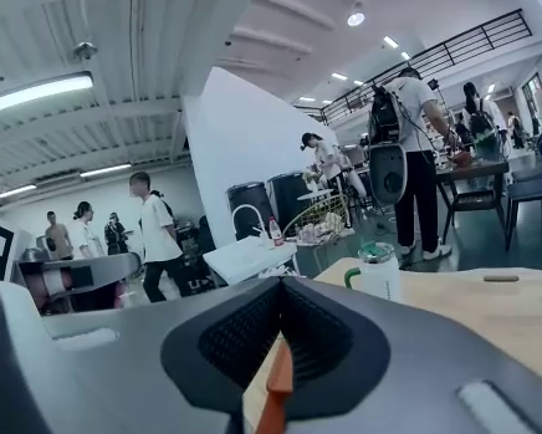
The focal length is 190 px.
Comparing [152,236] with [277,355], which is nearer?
[277,355]

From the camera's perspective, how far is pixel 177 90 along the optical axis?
2.152 metres

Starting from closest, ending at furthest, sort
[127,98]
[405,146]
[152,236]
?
[405,146] → [152,236] → [127,98]

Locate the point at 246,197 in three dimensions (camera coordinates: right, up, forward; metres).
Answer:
(-0.342, 0.274, 2.626)

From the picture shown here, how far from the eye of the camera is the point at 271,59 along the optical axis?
5.531 meters

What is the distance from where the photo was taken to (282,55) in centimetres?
542.2

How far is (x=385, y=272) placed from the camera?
37.4 centimetres

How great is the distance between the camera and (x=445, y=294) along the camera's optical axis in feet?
1.379

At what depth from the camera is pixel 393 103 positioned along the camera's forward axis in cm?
95.8

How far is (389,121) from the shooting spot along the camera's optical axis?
1.029 m

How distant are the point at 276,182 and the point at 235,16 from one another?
2.376m

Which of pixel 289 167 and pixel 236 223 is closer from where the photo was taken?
pixel 236 223

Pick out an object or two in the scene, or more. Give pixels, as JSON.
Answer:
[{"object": "box", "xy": [274, 397]}]

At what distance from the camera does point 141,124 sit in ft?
9.184

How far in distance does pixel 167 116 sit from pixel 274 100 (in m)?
2.244

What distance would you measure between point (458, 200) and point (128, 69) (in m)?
3.528

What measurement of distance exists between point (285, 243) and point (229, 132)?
7.424 ft

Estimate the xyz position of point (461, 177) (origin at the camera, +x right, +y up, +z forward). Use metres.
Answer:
(1.334, 0.232, 0.929)
